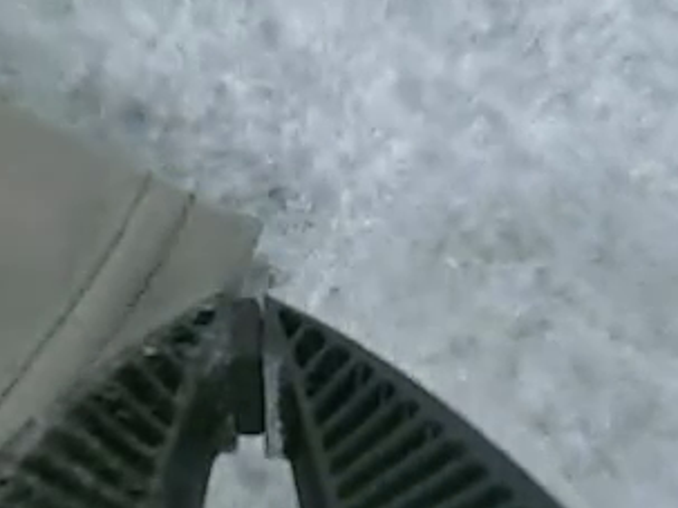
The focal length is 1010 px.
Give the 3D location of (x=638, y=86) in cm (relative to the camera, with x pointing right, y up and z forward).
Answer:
(5.2, 2.9, 17.7)

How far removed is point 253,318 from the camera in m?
0.129

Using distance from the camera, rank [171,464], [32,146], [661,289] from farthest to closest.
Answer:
[661,289] > [32,146] > [171,464]

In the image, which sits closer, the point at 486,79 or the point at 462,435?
the point at 462,435

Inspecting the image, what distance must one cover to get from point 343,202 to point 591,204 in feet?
0.147

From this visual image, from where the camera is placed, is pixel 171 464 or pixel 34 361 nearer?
pixel 171 464

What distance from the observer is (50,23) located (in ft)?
0.523

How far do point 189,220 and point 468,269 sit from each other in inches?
1.99

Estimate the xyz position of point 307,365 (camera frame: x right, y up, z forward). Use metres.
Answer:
(-0.004, -0.013, 0.119)

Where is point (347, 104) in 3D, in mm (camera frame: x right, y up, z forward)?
(2, 25, 170)

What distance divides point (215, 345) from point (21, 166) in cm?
5.4

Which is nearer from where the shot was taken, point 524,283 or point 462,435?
point 462,435

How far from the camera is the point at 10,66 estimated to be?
6.29 inches

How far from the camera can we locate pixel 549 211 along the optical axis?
180 mm

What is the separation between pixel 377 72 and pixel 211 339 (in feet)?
0.215

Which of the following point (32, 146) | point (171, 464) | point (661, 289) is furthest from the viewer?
point (661, 289)

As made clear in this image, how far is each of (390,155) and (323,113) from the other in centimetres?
1.4

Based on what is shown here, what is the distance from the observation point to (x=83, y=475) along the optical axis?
0.321 feet

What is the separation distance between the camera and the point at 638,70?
0.176 metres

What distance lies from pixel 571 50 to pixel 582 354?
56 mm

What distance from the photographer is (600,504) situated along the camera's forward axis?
0.644ft

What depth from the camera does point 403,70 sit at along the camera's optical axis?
0.556 feet

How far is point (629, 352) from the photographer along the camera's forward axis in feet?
0.621
